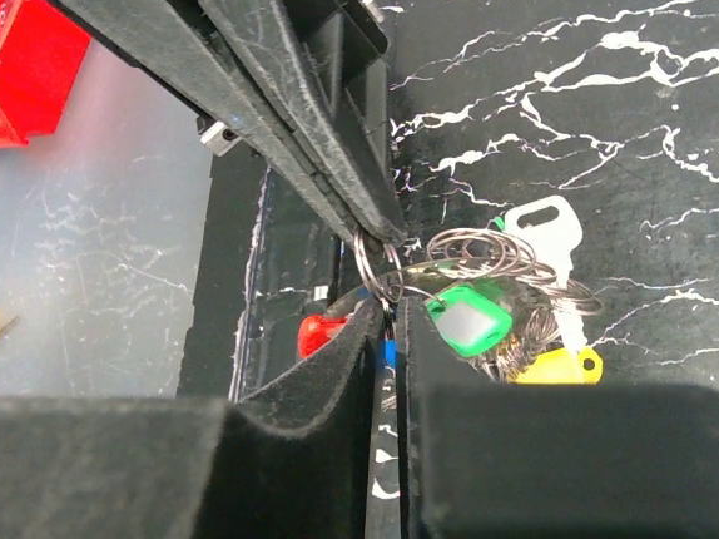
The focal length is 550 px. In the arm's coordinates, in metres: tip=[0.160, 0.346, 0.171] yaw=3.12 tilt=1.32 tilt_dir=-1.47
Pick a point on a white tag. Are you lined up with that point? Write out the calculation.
White tag: pixel (555, 237)
Going straight down, the gripper lands at: (527, 388)
Error right in the image ≈ 0.024 m
Error up in the image ≈ 0.079 m
Image right, in the arm's axes = (cos(yaw), sin(yaw)) = (cos(3.12), sin(3.12)) = (-1.000, 0.022)
Image up, in the arm's axes = (-sin(yaw), cos(yaw)) = (-0.022, -1.000)
Move = error right × image right + error up × image up = 0.024 × (-1.000, 0.022) + 0.079 × (-0.022, -1.000) = (-0.026, -0.078) m
Goal = tip + move = (0.160, 0.346) + (-0.026, -0.078) = (0.134, 0.268) m
Length of the move = √((-0.026)² + (-0.078)²) = 0.082 m
Lined up (within 0.02 m)? 0.082 ≥ 0.02, so no
